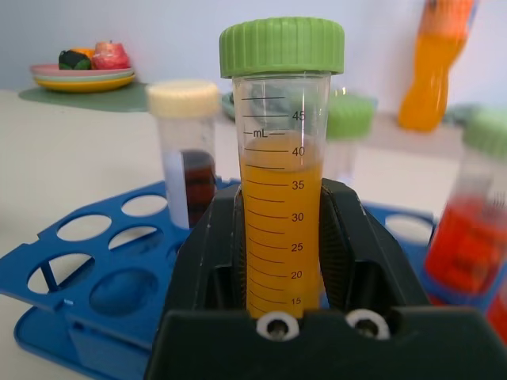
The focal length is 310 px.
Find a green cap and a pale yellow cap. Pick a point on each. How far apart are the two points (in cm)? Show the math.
Green cap: at (283, 43), depth ≈ 7.2 cm
Pale yellow cap: at (177, 98), depth ≈ 13.8 cm
Difference across the image ≈ 4.1 cm
Depth difference = 13.8 - 7.2 = 6.6 cm
Straight-line distance = sqrt(difference across the image^2 + depth difference^2) = sqrt(4.1^2 + 6.6^2) = 7.8 cm
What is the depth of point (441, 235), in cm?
14.4
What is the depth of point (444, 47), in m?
0.41
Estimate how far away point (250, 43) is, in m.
0.07
